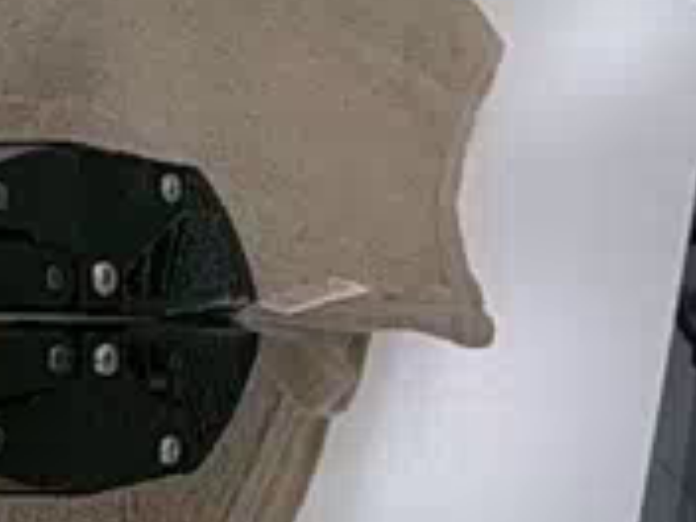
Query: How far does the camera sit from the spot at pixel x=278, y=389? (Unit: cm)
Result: 31.6cm
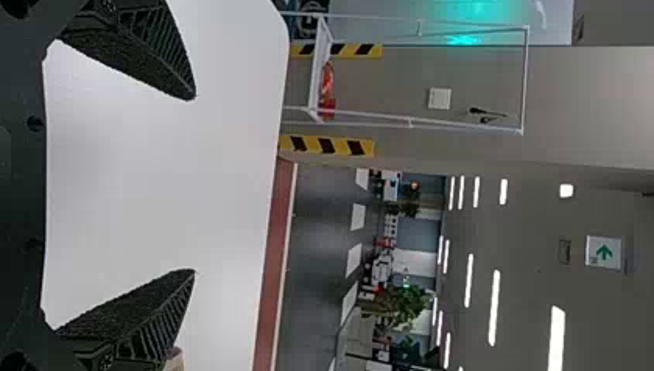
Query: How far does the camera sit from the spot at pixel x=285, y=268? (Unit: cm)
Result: 312.9cm
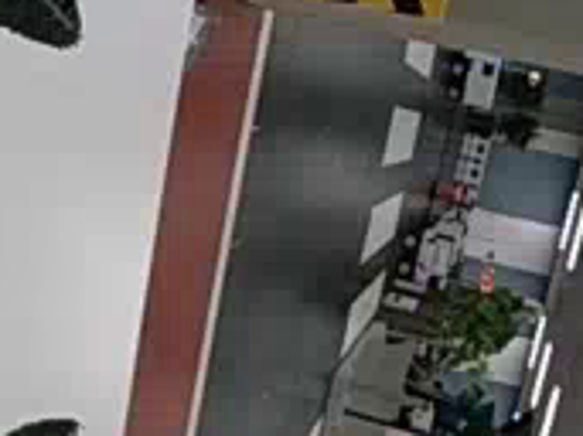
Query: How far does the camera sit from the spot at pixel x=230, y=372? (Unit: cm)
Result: 374.0cm
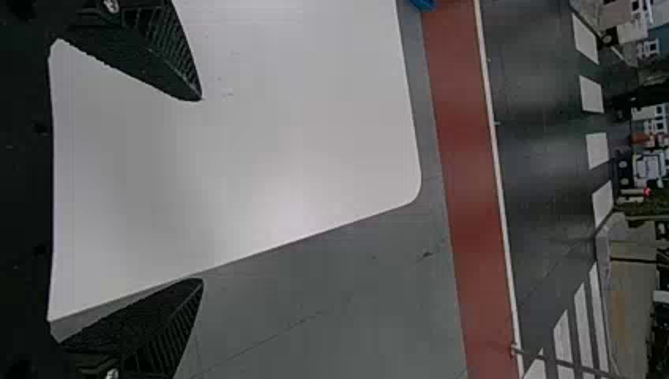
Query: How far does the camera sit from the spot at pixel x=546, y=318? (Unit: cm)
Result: 339.8cm
